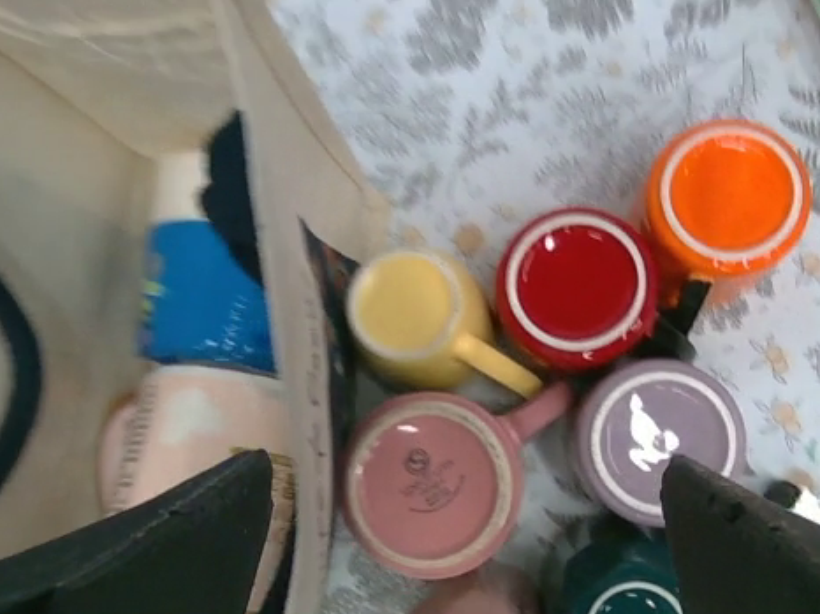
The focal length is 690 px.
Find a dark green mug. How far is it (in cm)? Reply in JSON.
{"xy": [611, 588], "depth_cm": 30.4}
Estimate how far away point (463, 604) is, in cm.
32.8
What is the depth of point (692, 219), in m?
0.344
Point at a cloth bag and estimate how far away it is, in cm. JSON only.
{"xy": [58, 74], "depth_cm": 27.5}
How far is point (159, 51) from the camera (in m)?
0.231
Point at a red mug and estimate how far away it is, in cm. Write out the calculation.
Position in the image: (576, 280)
Endpoints: (577, 208), (577, 372)
Span in pixels = 372 − 208 = 164 px
Actual span ≈ 8.4 cm
Depth = focal length × actual span ÷ span in pixels = 690 × 8.4 ÷ 164 = 35.3 cm
